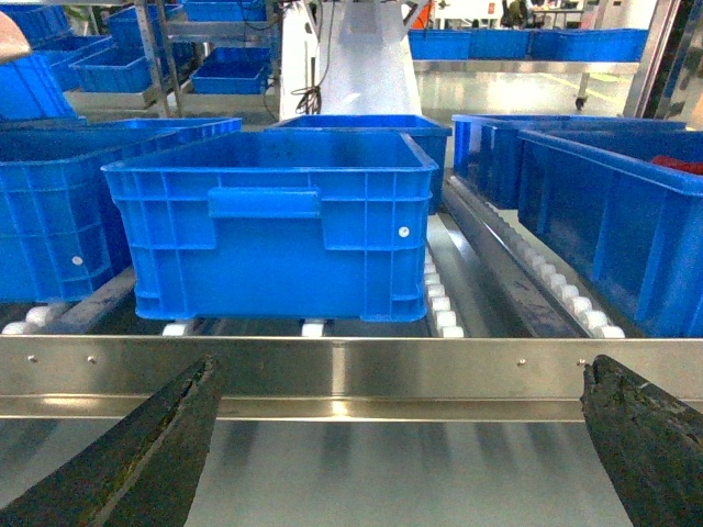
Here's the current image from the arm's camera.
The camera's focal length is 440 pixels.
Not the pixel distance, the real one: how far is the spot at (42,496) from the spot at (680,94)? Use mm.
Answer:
~1294 mm
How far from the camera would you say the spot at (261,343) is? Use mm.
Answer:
~410 mm
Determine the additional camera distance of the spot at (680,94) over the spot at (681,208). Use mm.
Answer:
~599 mm
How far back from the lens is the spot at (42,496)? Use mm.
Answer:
~62 mm
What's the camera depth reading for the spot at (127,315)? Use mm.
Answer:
~505 mm
